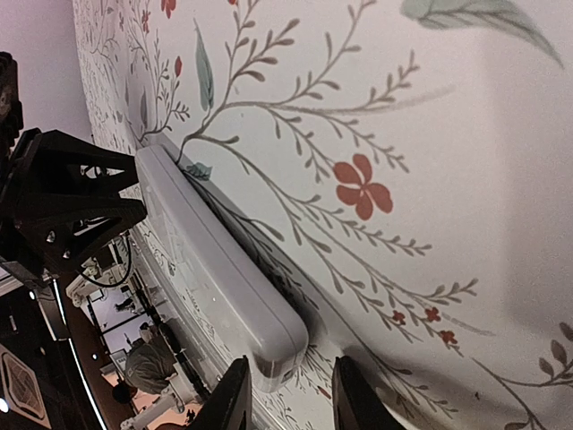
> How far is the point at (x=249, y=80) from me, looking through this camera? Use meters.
The point at (x=249, y=80) sits about 0.076 meters away.
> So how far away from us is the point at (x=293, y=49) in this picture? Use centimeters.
Around 5.9 centimeters.
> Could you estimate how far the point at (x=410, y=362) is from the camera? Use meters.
0.068 meters.
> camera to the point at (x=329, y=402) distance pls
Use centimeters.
Approximately 11.7 centimeters.
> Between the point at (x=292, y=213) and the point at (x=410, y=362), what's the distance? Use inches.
I'd say 2.0 inches.
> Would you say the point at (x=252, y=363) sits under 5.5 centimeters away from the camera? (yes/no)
no
